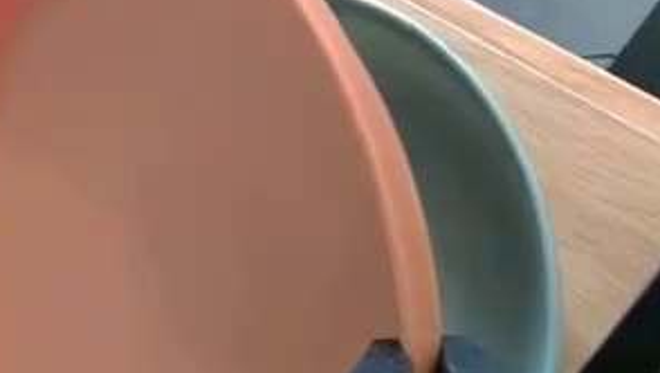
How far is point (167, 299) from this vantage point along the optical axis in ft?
0.523

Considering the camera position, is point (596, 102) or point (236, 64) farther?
point (596, 102)

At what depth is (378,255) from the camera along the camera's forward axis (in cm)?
11.7

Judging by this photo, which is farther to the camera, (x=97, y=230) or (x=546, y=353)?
(x=97, y=230)

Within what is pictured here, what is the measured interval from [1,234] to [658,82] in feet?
1.941

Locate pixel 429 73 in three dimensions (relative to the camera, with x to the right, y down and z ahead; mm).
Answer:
(24, -26, 174)

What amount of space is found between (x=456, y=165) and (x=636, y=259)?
0.150 ft

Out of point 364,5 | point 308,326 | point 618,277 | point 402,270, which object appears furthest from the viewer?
point 364,5

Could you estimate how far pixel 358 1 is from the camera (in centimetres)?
18.6

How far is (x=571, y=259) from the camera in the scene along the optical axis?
0.167 meters

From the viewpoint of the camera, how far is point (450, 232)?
17.5cm

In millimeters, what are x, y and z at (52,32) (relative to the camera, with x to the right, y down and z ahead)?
(-65, -36, 177)

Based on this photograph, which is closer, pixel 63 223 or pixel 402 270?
pixel 402 270

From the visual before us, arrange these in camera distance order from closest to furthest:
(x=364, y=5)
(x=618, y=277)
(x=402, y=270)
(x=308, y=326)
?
(x=402, y=270) → (x=308, y=326) → (x=618, y=277) → (x=364, y=5)

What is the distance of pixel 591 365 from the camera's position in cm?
13.2

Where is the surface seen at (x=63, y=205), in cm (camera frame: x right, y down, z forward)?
(-6.5, 0.5, 18.1)

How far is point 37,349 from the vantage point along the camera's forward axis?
187 millimetres

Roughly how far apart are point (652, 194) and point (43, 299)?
5.91 inches

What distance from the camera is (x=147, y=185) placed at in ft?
0.528

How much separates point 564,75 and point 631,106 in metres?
0.018

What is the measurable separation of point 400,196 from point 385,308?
0.075 feet

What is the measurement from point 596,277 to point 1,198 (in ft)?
0.500

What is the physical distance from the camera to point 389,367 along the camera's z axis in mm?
92
